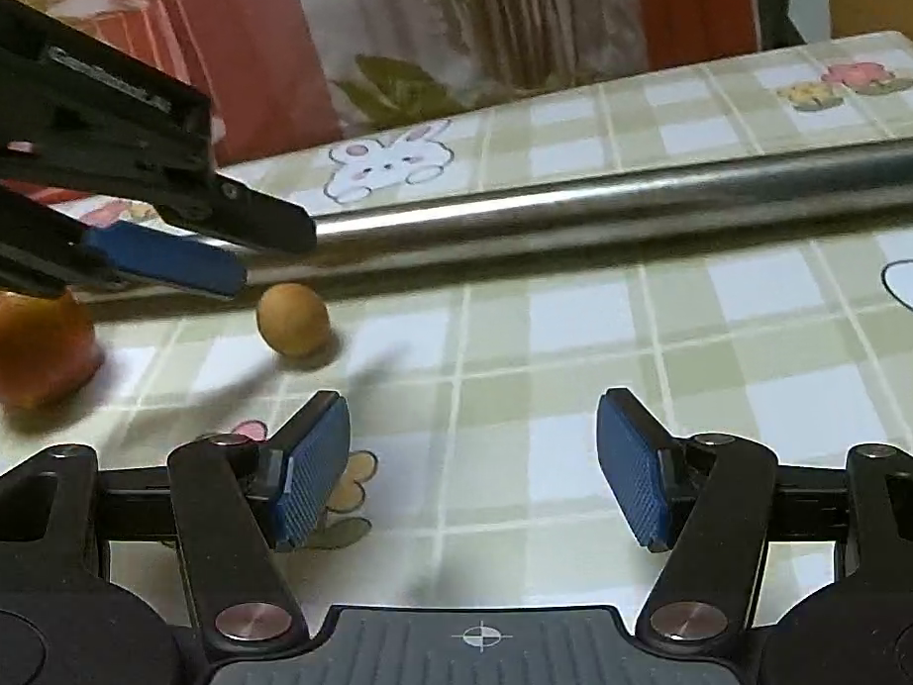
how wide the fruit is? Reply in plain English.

I'd say 2.7 cm.

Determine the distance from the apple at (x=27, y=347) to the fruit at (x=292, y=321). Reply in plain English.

Estimated: 11.3 cm.

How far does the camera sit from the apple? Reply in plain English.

25.2 cm from the camera.

